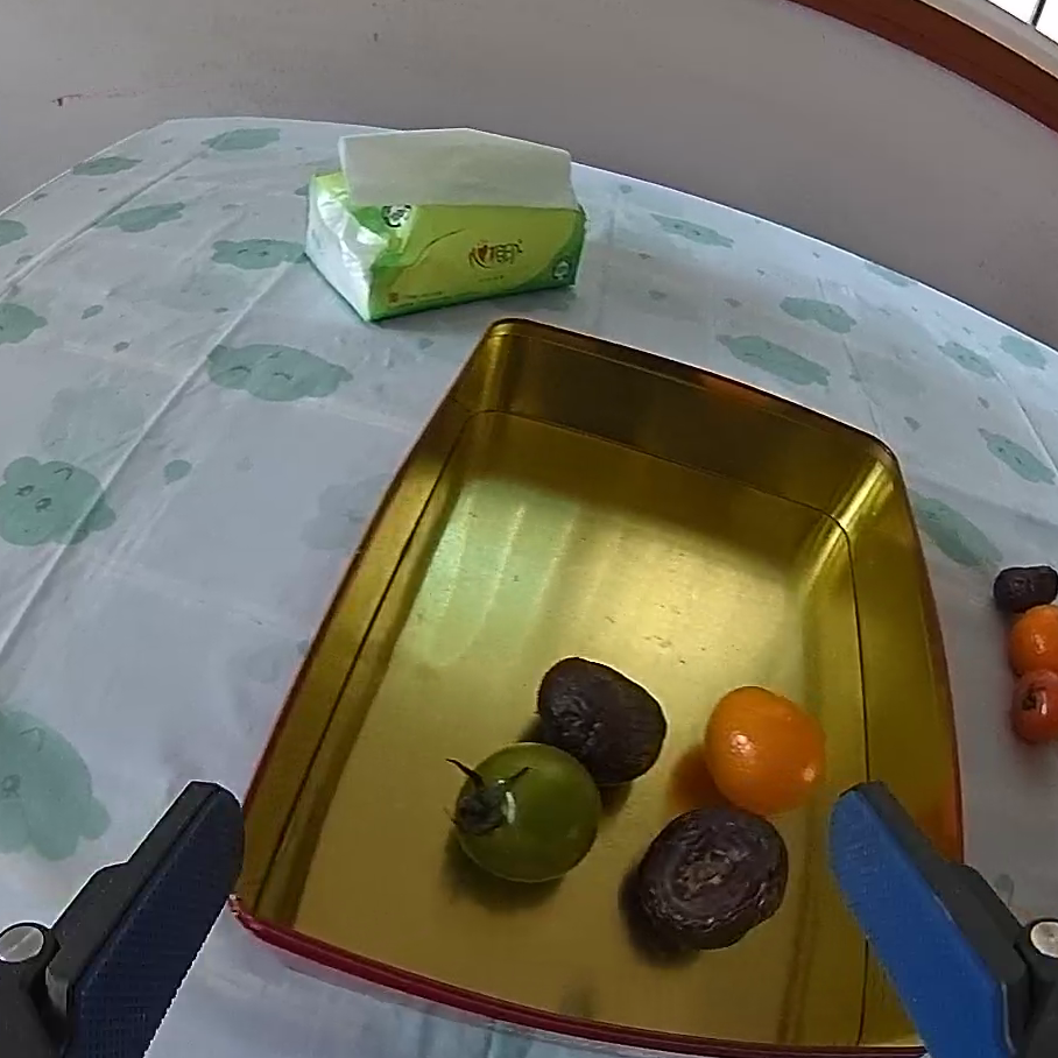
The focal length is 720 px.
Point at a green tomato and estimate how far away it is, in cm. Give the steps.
Location: (526, 812)
Edge pixels: (497, 880), (558, 749)
Size in pixels = sqrt((558 - 497)**2 + (880 - 749)**2) = 145 px
True size ~ 3.6 cm
Depth = focal length * true size / size in pixels = 720 * 3.6 / 145 = 17.9 cm
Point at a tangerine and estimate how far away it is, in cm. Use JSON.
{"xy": [766, 746], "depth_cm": 19.4}
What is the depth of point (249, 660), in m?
0.21
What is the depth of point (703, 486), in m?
0.30
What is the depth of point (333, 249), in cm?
33.9
